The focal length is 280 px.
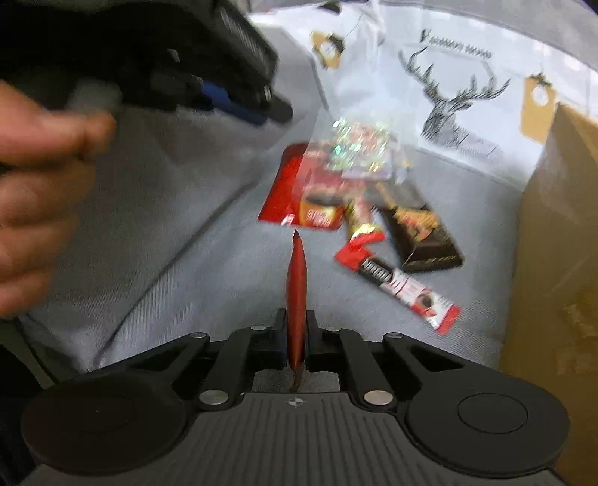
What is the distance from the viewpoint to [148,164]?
0.628 ft

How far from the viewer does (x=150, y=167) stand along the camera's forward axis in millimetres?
194

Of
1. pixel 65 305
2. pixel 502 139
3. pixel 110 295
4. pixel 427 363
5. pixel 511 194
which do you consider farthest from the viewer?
pixel 502 139

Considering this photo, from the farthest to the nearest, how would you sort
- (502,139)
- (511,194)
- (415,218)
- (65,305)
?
(502,139)
(511,194)
(415,218)
(65,305)

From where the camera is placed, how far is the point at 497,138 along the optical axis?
308mm

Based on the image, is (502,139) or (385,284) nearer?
(385,284)

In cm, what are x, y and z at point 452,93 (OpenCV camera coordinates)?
(24.5, -25.0, 34.2)

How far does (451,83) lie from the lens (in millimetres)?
339

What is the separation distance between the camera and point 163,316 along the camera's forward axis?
8.26 inches

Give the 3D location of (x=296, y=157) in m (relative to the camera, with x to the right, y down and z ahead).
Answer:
(-0.001, -0.103, 0.298)

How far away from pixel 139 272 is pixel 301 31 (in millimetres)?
329

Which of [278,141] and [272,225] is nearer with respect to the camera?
[272,225]

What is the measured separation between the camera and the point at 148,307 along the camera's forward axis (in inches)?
8.45

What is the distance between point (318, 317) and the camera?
201mm

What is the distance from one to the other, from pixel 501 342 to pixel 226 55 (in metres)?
0.253

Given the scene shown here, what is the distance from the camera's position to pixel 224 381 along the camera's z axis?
6.3 centimetres

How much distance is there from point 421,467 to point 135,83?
192mm

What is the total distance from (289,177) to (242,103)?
14.5 cm

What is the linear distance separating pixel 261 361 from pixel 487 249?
0.773 feet

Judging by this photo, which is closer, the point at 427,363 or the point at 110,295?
the point at 427,363

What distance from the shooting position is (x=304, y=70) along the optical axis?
0.277 meters

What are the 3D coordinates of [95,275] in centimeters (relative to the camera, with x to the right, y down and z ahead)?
(-15.4, 1.9, 17.1)

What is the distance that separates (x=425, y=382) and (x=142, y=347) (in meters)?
0.211
